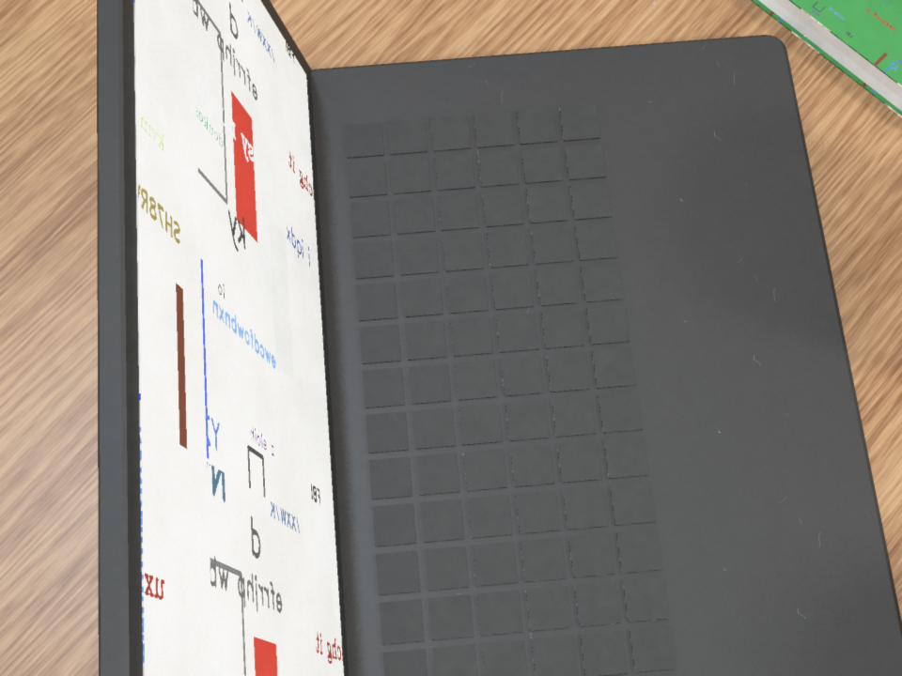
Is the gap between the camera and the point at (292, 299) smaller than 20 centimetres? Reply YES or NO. NO
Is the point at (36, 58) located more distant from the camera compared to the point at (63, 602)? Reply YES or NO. YES
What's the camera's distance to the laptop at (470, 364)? ~56.0 centimetres
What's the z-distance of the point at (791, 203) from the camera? ~58.6 centimetres
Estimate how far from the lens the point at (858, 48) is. ~60.4 centimetres
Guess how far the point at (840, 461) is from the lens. ~54.7 centimetres
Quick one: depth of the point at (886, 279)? ~58.7 centimetres
